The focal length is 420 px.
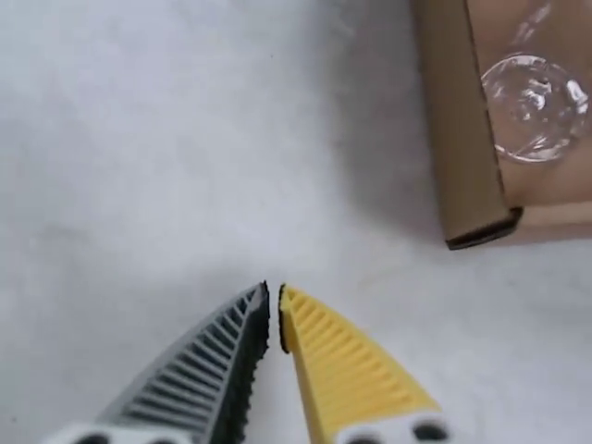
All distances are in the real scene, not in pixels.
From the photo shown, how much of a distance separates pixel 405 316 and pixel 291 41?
114 millimetres

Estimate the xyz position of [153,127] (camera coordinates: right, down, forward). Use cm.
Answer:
(-5.7, -3.8, 16.6)

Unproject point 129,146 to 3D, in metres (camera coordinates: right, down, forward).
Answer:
(-0.066, -0.030, 0.165)

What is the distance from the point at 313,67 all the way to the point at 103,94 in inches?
3.35

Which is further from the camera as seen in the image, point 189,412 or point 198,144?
point 198,144

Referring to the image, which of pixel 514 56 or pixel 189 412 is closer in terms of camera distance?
pixel 189 412

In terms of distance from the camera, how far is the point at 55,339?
0.15 meters

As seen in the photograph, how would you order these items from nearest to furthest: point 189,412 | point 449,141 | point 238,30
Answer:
point 189,412, point 449,141, point 238,30

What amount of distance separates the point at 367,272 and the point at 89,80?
134 millimetres

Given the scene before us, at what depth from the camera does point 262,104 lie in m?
0.16

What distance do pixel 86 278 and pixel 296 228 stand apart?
0.08 metres

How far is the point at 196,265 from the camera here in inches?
6.04

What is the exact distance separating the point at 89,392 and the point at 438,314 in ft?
0.41

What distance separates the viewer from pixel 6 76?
16.8 cm

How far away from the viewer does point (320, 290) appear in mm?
148

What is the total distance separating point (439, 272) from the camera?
0.491 ft

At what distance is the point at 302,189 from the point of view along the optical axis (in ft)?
0.50

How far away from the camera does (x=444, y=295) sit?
148 millimetres

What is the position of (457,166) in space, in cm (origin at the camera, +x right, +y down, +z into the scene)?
(5.1, -1.8, 13.3)

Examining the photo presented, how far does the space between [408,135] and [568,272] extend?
7.5cm

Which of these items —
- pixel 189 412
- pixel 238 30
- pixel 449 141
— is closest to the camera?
pixel 189 412

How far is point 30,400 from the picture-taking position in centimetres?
14.6
